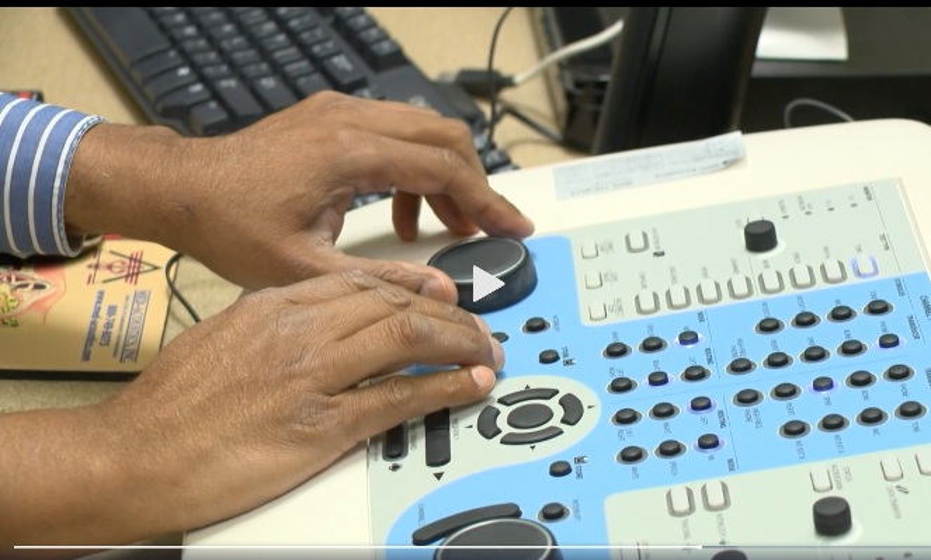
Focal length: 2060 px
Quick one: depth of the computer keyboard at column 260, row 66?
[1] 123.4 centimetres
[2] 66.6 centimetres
1
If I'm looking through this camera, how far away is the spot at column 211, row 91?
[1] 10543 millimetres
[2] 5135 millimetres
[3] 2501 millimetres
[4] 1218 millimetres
4
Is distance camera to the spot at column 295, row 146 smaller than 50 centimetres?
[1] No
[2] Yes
1
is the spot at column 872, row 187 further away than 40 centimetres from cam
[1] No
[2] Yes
2
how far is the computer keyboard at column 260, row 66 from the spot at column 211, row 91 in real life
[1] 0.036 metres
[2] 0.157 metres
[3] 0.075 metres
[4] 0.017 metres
1
